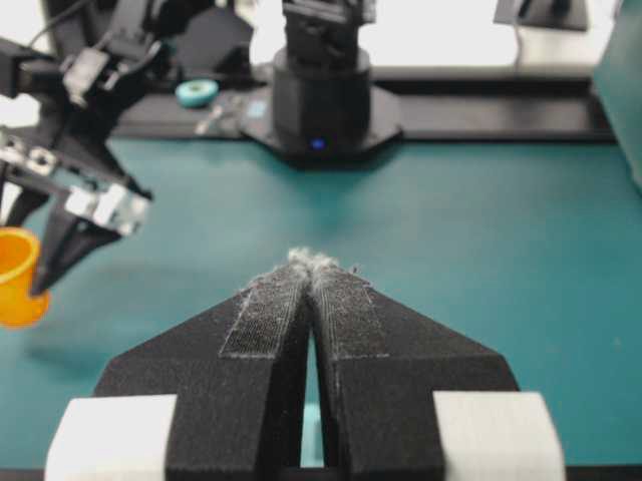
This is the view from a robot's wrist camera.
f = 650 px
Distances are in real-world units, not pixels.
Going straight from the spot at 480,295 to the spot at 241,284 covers 24 cm.
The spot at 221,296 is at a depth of 63 cm.
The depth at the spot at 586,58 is 129 cm.
